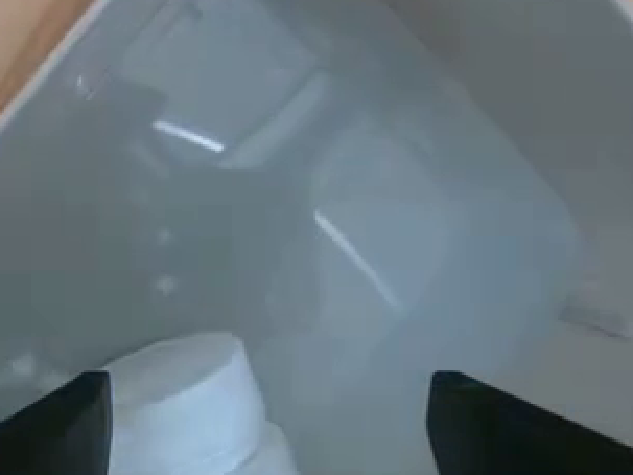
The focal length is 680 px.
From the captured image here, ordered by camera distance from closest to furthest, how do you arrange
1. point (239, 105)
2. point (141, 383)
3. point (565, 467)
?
point (565, 467)
point (141, 383)
point (239, 105)

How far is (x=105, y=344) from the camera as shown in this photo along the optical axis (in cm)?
13.7

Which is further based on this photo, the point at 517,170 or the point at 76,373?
the point at 517,170

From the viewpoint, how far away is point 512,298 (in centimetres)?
17.4

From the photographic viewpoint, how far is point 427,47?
155 mm

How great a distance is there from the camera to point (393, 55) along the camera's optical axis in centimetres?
15.4

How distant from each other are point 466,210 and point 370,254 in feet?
0.084

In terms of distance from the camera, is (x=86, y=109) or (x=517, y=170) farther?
(x=517, y=170)

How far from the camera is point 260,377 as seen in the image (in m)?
0.152

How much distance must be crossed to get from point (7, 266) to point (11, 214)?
1.1 cm

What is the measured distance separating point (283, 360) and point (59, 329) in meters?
0.051

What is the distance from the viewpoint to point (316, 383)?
0.158 metres

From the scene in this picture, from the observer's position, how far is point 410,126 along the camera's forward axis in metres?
0.158

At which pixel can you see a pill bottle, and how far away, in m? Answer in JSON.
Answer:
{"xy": [209, 467], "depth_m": 0.116}

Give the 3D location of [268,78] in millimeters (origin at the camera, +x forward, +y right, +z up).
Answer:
(145, -11, 33)

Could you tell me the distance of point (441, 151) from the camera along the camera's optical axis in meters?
0.162

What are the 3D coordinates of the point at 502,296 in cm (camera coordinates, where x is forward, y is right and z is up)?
(17.3, 4.4, -1.4)

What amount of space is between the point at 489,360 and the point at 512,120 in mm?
58

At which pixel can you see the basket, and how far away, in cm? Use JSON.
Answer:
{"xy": [366, 197], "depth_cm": 15.6}
